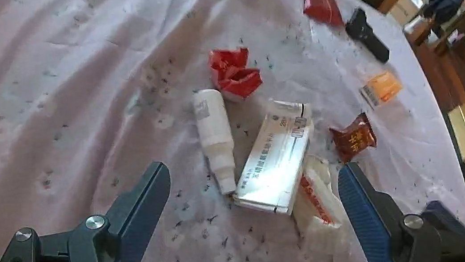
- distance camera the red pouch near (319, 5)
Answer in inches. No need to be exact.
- Roughly 20 inches.
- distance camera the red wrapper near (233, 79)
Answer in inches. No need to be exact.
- Roughly 11 inches.
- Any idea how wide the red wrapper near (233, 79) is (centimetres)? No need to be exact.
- Roughly 5 centimetres.
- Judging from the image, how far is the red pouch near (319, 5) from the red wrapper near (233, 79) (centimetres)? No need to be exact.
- Roughly 32 centimetres.
